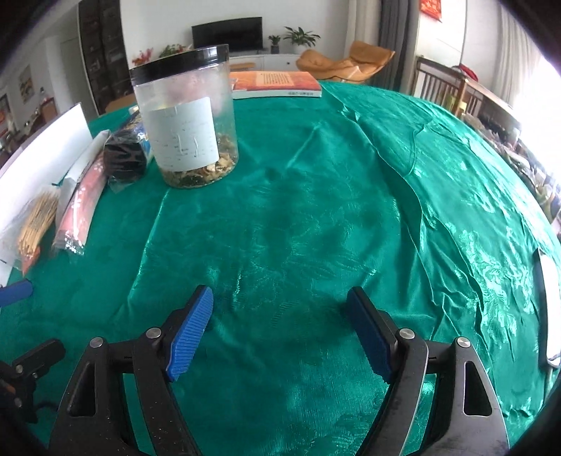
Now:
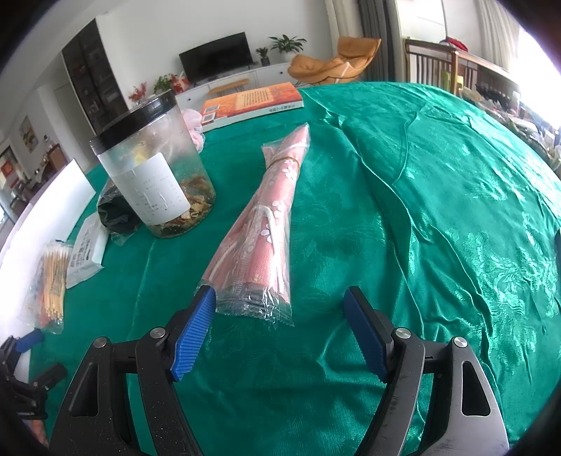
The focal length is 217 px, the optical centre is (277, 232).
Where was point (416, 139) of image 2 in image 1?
[422, 147]
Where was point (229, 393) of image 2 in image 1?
[259, 348]
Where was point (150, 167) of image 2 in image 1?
[194, 109]
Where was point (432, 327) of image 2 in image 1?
[440, 295]
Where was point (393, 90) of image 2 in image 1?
[403, 101]
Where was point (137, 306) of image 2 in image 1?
[145, 253]
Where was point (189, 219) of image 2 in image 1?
[213, 171]
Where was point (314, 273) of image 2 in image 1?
[342, 235]
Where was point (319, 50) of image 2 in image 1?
[331, 49]
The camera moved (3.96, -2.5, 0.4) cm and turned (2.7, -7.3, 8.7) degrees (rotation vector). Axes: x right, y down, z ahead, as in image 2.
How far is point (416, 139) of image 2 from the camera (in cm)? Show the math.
Same point in image 1: (422, 147)
Lens distortion: too large to triangulate
Depth by eye: about 21.4 cm
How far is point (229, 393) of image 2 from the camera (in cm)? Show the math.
Same point in image 1: (259, 348)
Lens distortion: too large to triangulate
Depth by eye: about 9.3 cm
